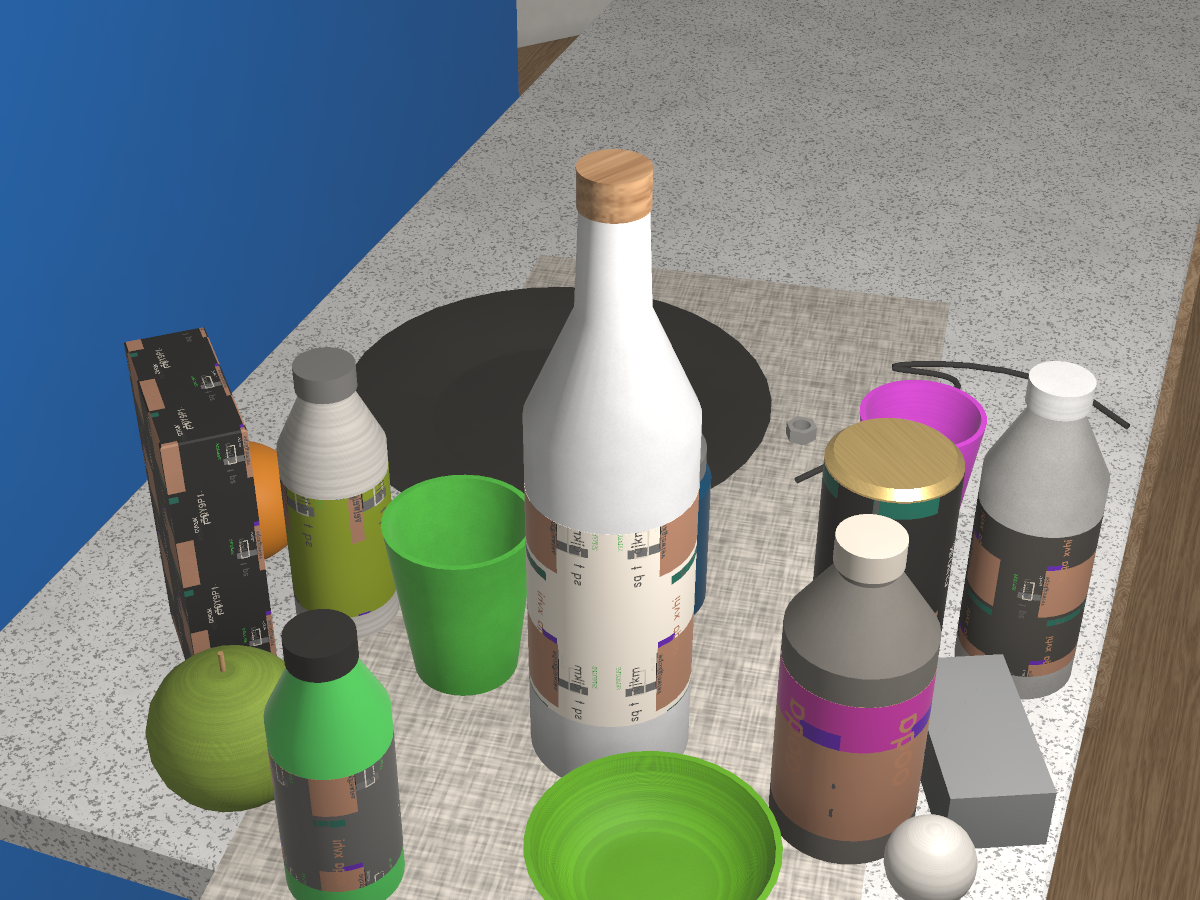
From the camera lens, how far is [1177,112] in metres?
1.46

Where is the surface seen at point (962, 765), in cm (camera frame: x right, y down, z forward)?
(16.2, 14.1, 82.2)

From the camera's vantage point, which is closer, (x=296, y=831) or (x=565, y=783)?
(x=296, y=831)

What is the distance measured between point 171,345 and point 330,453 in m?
0.09

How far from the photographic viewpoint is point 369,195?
1747 millimetres

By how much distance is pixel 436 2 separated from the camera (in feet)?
5.91

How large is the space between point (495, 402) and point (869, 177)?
0.40 metres

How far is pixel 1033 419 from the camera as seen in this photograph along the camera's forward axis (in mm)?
837

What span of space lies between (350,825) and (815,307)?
56.7 centimetres

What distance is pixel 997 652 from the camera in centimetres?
89.3

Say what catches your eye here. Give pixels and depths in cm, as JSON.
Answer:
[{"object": "bottle", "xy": [853, 698], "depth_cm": 76.0}, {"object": "block", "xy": [985, 756], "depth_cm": 82.7}]

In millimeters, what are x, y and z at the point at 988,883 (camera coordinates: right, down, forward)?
(171, 191, 809)

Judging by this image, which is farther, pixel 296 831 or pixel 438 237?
pixel 438 237

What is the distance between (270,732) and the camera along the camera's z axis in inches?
29.39

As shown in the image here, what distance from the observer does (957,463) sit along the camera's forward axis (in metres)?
0.86

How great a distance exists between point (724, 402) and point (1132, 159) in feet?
1.57

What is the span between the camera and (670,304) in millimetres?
1178
